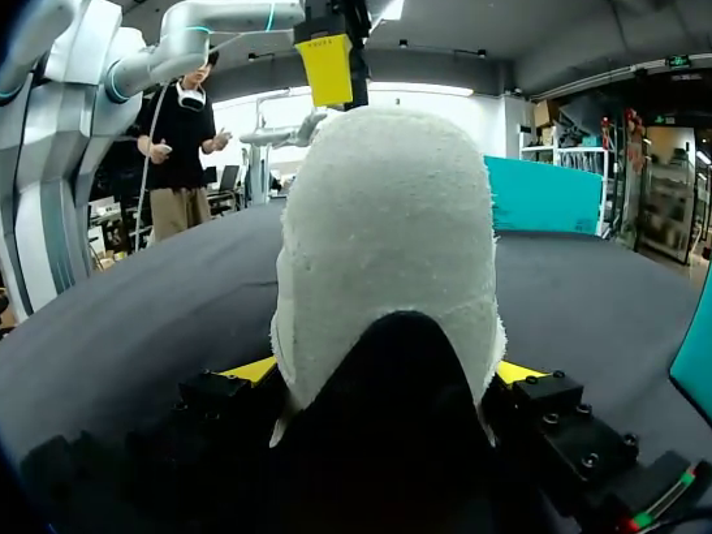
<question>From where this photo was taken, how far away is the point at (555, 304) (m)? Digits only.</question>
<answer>0.191</answer>
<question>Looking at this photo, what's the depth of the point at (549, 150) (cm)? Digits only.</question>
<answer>328.2</answer>
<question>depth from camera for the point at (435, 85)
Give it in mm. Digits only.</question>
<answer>4029</answer>
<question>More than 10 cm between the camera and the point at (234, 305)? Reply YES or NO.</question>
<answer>YES</answer>
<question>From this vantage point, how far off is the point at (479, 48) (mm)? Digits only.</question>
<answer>3435</answer>
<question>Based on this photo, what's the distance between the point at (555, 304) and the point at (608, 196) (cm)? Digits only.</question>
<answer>349.8</answer>
